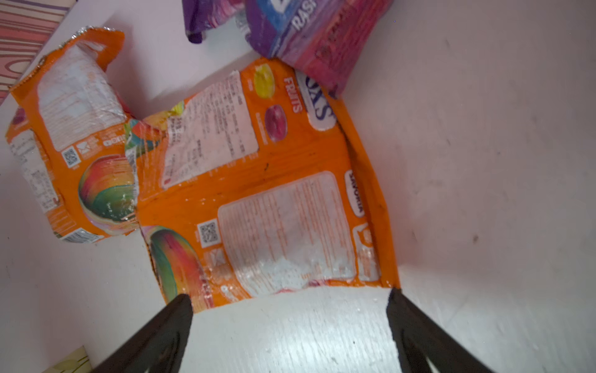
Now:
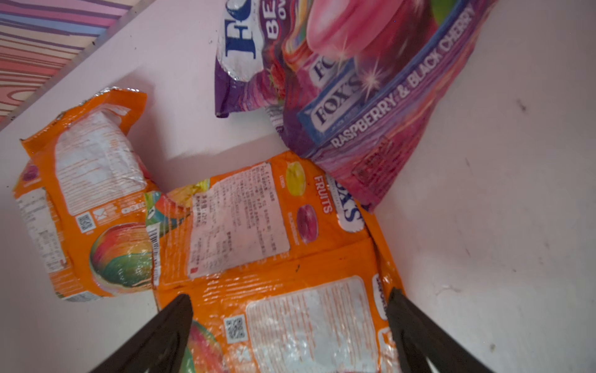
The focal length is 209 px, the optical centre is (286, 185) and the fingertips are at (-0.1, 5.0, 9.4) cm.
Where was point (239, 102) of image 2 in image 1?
[209, 17]
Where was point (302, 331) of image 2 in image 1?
[274, 231]
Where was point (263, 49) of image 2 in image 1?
out of view
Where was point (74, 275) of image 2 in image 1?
[67, 212]
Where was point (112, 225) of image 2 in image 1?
[96, 158]
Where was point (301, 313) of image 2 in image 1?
[272, 213]
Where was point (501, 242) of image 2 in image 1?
[484, 124]
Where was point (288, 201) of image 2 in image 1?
[256, 103]
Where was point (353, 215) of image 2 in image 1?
[324, 113]
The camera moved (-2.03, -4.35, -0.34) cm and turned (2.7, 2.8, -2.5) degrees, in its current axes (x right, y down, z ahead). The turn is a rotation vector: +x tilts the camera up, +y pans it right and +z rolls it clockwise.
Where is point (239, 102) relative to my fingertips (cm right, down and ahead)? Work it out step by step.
Same point in image 1: (209, 17)
Lens distortion: small
Corrected for the turn = (209, 17) rotated by (-2.7, -2.8, 2.5) degrees = (207, 26)
Shift in y = 26 - 102 = -76 px
Pixels from centre = 26 - 185 = -159 px
Depth = (focal length × move down - pixels from centre × move ahead) / shift = (209 × (-4.35) - (-159) × (-0.34)) / (-76) = (-909.15 - 54.06) / (-76) = -963.21 / (-76) = 12.7 cm
Right of the camera ≈ -2.8 cm
Down from the camera ≈ -4.7 cm
From the fingertips = (right, down, depth) - fingertips = (-2.8, -4.7, 12.7) - (-0.1, 5.0, 9.4) = (-2.7, -9.7, 3.3) cm
Between the fingers? no
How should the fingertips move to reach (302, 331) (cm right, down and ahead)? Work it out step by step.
Same point in image 1: (274, 231)
Lens distortion: small
Corrected for the turn = (274, 231) rotated by (-2.7, -2.8, 2.5) degrees = (261, 241)
Shift in y = 241 - 331 = -90 px
Pixels from centre = 241 - 185 = 56 px
Depth = (focal length × move down - pixels from centre × move ahead) / shift = (209 × (-4.35) - 56 × (-0.34)) / (-90) = (-909.15 - (-19.04)) / (-90) = -890.11 / (-90) = 9.9 cm
Right of the camera ≈ 0.8 cm
Down from the camera ≈ 6.5 cm
From the fingertips = (right, down, depth) - fingertips = (0.8, 6.5, 9.9) - (-0.1, 5.0, 9.4) = (0.9, 1.5, 0.5) cm
Between the fingers? maybe
